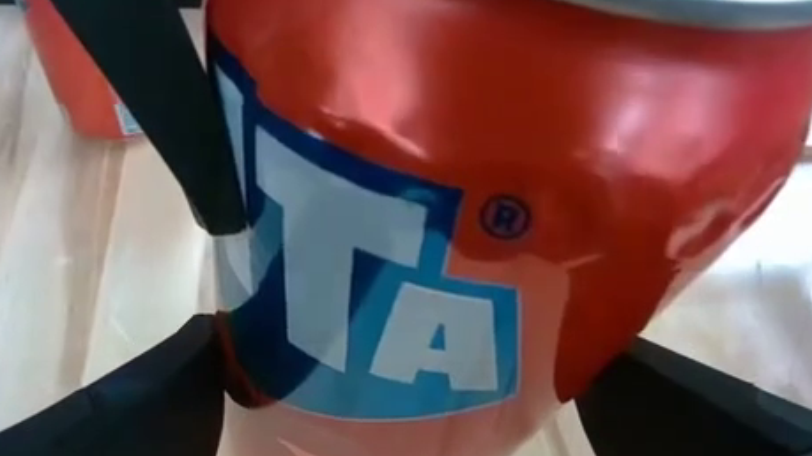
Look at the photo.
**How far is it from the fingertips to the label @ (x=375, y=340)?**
3.8 centimetres

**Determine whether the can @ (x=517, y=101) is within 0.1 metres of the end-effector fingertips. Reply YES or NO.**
YES

